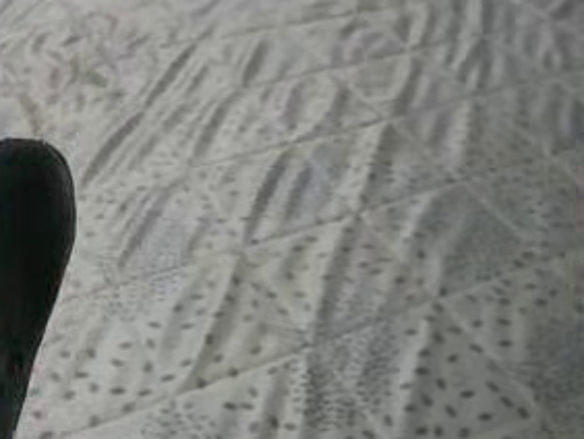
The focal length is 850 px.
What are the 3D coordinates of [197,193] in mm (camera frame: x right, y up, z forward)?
(-74, 21, 655)

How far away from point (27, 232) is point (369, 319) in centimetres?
49.1

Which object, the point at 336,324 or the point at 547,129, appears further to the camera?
the point at 547,129

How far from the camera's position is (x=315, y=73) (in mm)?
796

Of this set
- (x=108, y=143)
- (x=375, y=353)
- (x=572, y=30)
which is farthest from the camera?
(x=572, y=30)

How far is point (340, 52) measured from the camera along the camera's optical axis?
825 mm

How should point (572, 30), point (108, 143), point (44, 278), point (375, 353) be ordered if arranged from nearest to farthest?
point (44, 278) < point (375, 353) < point (108, 143) < point (572, 30)

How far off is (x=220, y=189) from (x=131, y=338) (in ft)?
0.52

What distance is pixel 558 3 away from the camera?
930mm

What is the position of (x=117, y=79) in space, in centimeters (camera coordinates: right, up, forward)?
(-16.3, 13.0, 77.1)

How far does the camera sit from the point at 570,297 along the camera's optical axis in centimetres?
59.9

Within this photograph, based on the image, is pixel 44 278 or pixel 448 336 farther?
pixel 448 336

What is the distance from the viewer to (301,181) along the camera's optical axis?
67.3 cm

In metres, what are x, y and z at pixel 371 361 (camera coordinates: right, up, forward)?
(0.049, -0.088, 0.543)

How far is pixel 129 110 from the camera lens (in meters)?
0.73

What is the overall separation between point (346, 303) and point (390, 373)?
0.06m

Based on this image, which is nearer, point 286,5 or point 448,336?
point 448,336

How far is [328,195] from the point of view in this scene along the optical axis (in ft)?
2.17

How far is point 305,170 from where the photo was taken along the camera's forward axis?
68.3 centimetres

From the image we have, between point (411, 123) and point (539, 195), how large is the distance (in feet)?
0.43

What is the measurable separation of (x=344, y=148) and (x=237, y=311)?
0.20m

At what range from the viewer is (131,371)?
528 millimetres

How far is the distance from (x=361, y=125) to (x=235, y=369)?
28.4 cm
